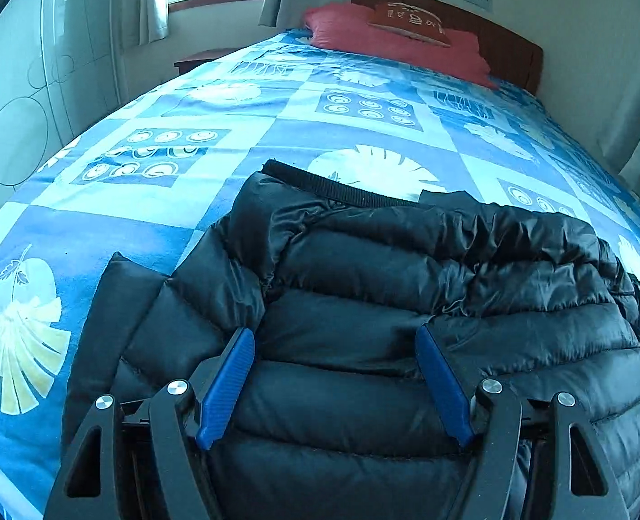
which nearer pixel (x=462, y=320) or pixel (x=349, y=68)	pixel (x=462, y=320)
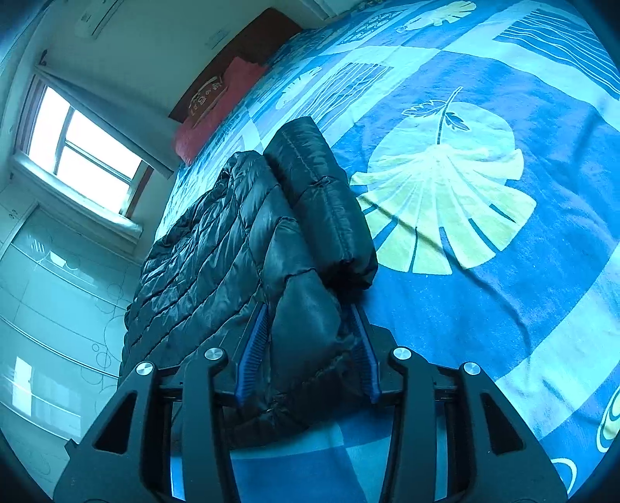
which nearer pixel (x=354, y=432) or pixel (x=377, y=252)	pixel (x=354, y=432)
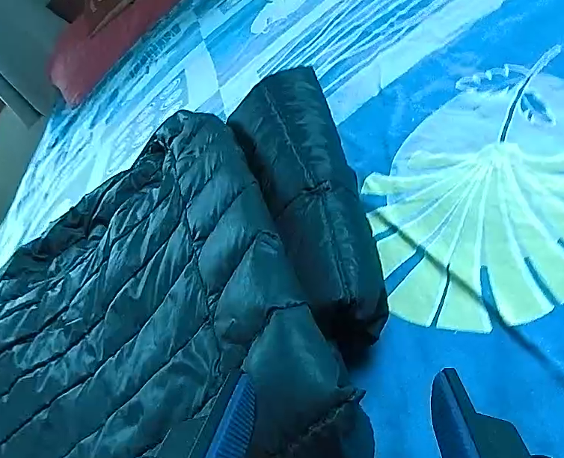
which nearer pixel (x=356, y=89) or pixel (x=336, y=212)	pixel (x=336, y=212)
